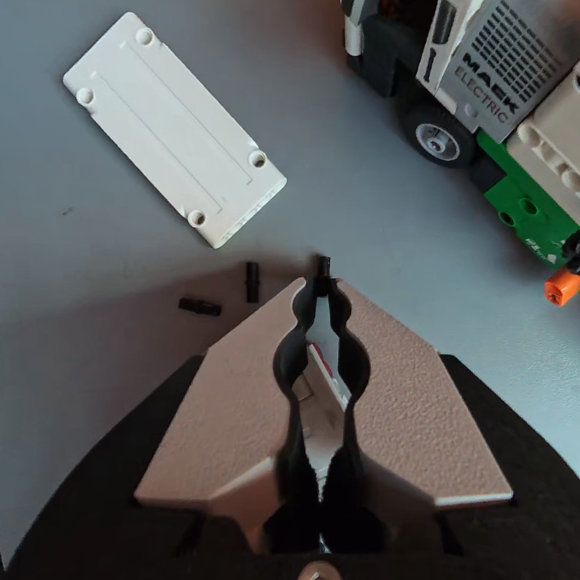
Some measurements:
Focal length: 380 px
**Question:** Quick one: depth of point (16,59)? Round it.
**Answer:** 7 inches

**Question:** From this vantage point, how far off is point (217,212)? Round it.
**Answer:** 6 inches

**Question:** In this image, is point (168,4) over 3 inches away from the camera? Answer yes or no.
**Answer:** yes

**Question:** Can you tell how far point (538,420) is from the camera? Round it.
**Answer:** 5 inches

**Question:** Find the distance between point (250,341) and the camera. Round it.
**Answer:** 4 inches

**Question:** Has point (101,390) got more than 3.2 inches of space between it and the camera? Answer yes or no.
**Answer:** yes

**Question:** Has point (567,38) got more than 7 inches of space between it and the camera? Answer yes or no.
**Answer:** no

